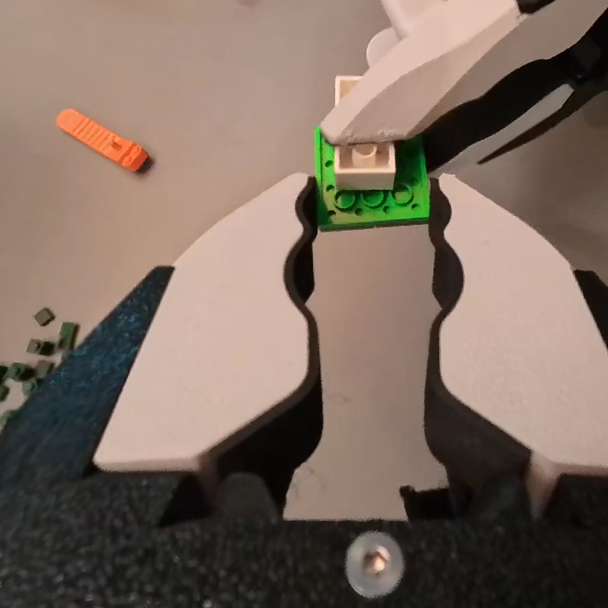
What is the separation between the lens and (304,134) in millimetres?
322

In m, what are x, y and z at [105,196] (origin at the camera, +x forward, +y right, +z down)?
(0.334, -0.124, -0.074)

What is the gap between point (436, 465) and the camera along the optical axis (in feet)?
0.90

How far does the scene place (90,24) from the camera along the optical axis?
36.3 centimetres

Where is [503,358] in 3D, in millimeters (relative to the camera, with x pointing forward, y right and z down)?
(76, 31, 8)

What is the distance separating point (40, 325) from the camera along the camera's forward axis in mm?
323

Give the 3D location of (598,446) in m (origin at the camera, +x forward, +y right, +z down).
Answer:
(0.064, 0.038, 0.018)

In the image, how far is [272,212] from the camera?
0.11 meters

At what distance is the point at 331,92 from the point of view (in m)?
0.33

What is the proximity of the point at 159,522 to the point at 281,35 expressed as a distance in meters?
0.35

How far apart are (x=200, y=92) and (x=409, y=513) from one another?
29.0cm

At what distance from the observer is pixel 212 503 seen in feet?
0.24

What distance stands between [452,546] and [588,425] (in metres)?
0.03

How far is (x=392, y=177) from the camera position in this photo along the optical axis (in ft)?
0.41

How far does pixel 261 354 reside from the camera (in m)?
0.08
